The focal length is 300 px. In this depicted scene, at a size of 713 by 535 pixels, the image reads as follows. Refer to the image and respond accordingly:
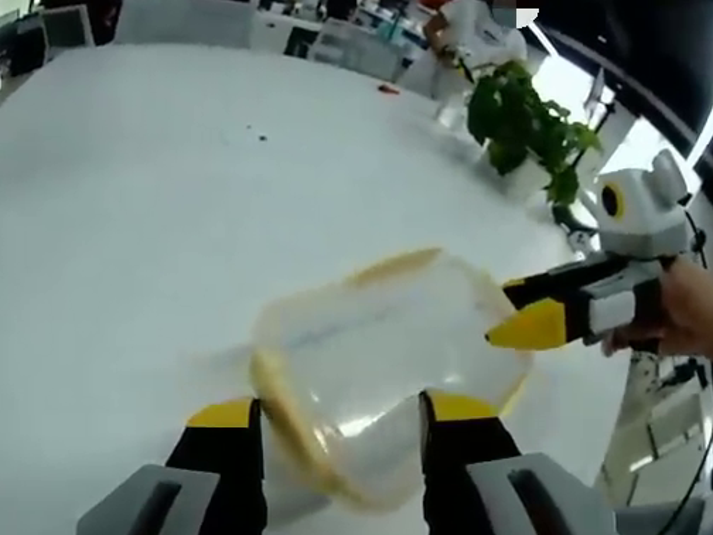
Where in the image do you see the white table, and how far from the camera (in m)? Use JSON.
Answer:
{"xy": [94, 229], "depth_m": 0.171}

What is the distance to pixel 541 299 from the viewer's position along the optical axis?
210mm

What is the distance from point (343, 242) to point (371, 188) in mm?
119

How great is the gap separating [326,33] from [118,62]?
2.243 m

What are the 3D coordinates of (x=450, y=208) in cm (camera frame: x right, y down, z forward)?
(14.3, -8.8, 43.5)

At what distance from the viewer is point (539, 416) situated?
24.3 centimetres

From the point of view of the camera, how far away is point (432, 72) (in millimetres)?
1210

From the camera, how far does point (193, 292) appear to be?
0.186 m

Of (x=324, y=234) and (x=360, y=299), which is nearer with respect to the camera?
(x=360, y=299)

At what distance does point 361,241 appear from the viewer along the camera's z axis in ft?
0.968

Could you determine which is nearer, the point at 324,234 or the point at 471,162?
the point at 324,234

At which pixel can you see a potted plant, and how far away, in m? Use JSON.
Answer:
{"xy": [525, 123], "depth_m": 0.507}

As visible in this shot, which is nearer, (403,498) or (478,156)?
(403,498)

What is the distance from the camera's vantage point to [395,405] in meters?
0.197

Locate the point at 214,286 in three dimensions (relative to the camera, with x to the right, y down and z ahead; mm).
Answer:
(-101, 14, 197)

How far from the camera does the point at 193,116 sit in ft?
1.061

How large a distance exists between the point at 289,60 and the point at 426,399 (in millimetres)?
914

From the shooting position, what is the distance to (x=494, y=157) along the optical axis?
0.616m

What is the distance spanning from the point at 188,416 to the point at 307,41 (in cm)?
282.8
